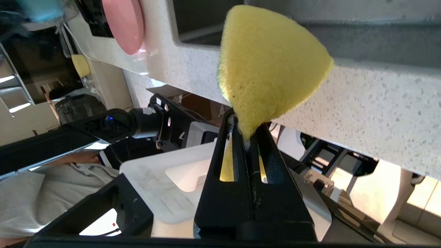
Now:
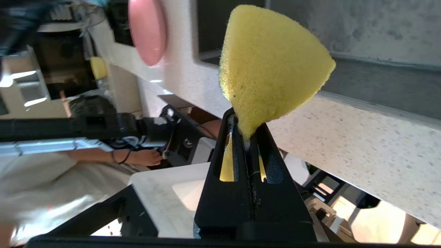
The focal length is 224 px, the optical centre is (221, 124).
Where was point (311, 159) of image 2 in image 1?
[302, 127]
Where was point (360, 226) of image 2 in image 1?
[358, 194]
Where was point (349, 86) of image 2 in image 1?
[333, 48]
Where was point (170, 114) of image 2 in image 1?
[159, 103]
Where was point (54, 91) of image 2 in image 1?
[38, 95]
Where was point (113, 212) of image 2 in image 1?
[107, 202]
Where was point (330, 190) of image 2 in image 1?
[327, 163]
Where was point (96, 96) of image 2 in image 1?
[83, 95]
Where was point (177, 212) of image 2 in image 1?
[171, 195]
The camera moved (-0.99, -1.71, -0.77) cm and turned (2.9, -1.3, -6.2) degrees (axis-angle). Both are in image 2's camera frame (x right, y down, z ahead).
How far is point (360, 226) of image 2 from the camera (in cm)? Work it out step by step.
Match in image 1: (358, 194)
Lens distortion: small
With the camera's turn undone = (358, 194) rotated by (-2.9, 1.3, 6.2) degrees = (358, 223)
Shift in y = 223 - 226 = -3 px, too small to triangulate
Depth by eye: about 95.4 cm
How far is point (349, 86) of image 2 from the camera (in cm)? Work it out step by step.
Match in image 1: (333, 48)
Lens distortion: small
With the camera's turn undone = (333, 48) rotated by (-2.9, 1.3, 6.2) degrees = (345, 72)
Shift in y = 72 - 86 = -14 px
Pixels from centre = 72 - 124 = -52 px
Depth = (focal length * move down - pixels from centre * move ahead) / shift = (224 * (-1.71) - (-52) * (-0.77)) / (-14) = (-383.04 - 40.04) / (-14) = -423.08 / (-14) = 30.2 cm
